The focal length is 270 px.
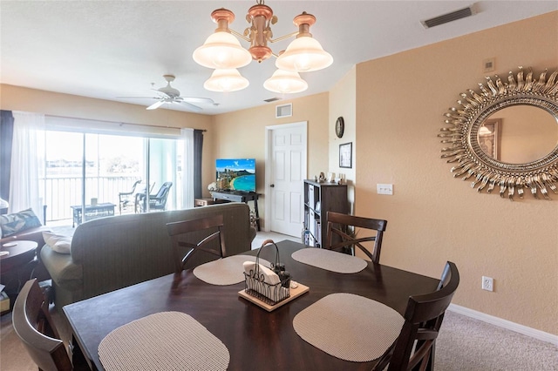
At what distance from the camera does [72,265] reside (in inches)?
79.4

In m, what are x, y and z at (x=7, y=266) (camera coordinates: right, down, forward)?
(-2.17, 0.64, 2.13)

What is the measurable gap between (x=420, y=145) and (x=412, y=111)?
360 mm

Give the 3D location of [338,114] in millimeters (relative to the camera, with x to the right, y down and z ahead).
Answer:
(866, -1030, 3861)

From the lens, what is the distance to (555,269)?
210 cm

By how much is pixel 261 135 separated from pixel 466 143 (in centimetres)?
379

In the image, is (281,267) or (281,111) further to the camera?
(281,111)

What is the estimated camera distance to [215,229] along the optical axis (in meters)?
2.79

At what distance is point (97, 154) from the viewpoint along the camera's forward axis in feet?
17.2

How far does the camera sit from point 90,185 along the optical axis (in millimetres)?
5238

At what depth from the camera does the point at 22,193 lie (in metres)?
4.18

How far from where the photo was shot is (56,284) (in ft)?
7.47

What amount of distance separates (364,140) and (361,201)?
27.9 inches

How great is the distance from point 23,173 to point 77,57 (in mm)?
2435

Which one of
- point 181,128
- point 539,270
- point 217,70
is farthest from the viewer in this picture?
point 181,128

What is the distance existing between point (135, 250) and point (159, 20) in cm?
197

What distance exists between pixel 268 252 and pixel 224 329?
2.86ft

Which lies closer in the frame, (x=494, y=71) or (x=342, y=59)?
(x=494, y=71)

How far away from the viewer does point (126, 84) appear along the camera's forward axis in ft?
13.3

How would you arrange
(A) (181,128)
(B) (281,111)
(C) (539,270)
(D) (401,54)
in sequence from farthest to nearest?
(A) (181,128) > (B) (281,111) > (D) (401,54) > (C) (539,270)

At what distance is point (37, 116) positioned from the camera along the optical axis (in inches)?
170

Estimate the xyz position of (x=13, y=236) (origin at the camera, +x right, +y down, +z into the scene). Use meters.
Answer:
(-2.90, 0.56, 2.91)

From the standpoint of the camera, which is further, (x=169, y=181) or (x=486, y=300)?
(x=169, y=181)
